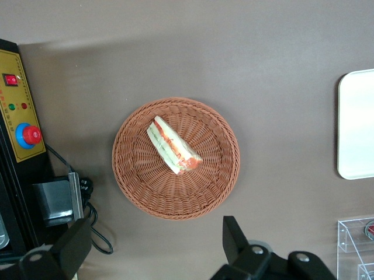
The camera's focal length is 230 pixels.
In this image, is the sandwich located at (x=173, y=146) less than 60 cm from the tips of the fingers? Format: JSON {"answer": true}
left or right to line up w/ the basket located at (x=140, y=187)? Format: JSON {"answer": "left"}
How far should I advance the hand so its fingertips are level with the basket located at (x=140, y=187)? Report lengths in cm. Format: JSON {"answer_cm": 38.9}
